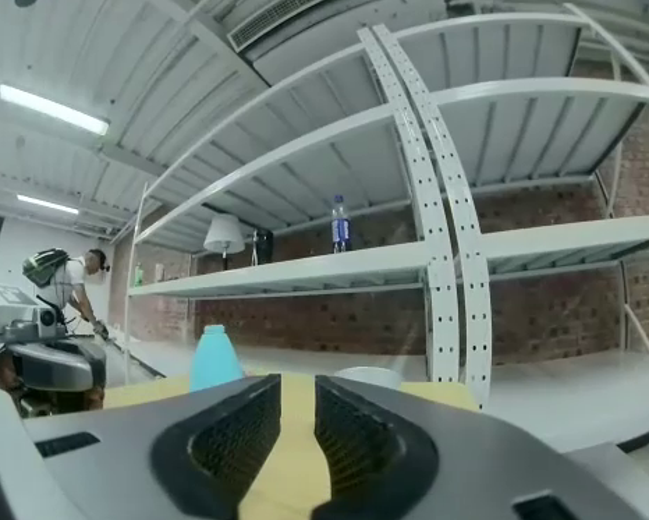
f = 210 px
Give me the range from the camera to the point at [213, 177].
Approximately 1.35 m
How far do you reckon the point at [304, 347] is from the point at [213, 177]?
Approximately 1.33 m
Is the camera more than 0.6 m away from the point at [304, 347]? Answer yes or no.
Yes
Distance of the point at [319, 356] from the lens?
Approximately 1.06 m
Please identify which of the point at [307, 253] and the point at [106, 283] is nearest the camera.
The point at [307, 253]
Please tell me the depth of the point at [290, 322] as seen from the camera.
Approximately 1.28 m
